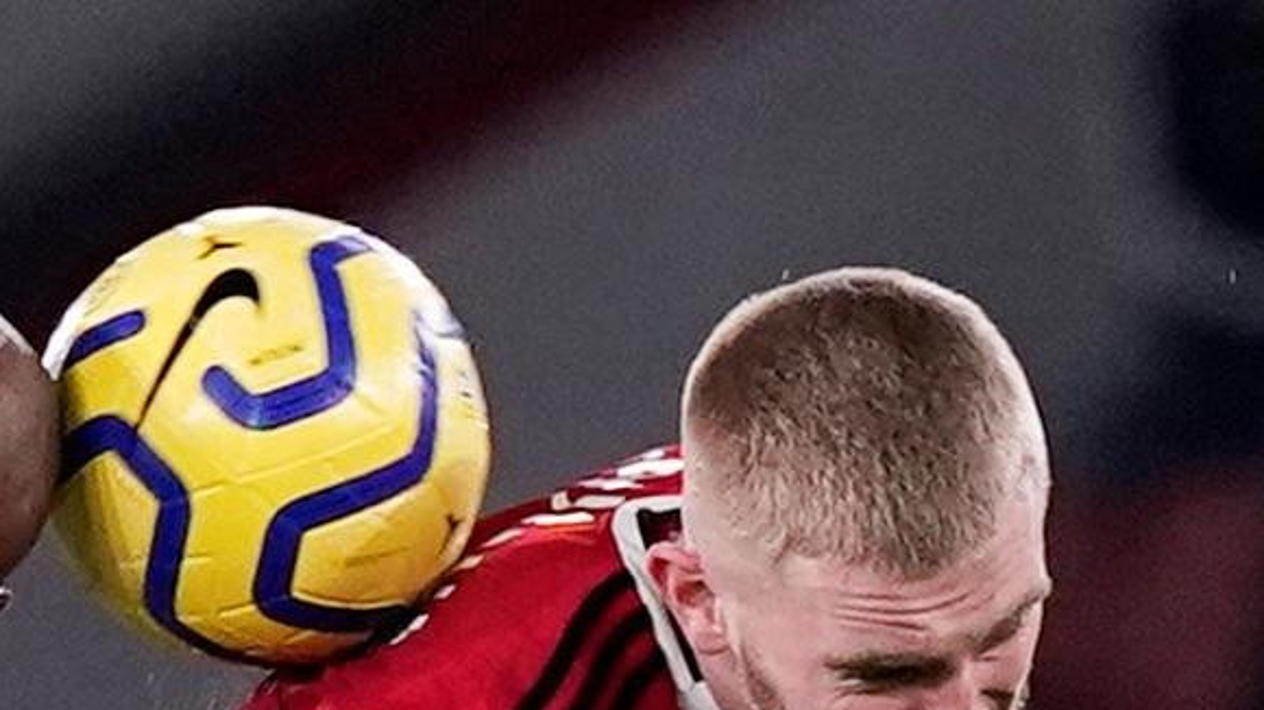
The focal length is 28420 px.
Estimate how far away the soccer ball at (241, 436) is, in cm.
1293.8
